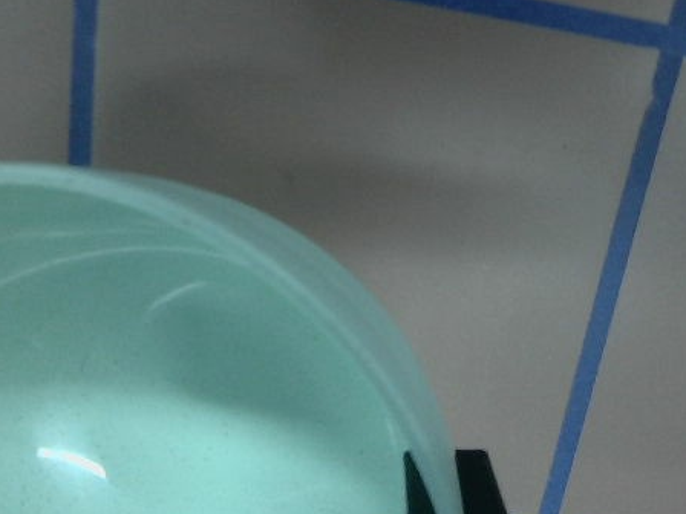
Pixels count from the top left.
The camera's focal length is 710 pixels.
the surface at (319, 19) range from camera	0.28 m
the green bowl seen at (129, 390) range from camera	0.18 m
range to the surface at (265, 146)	0.30 m
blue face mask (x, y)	blue face mask not visible
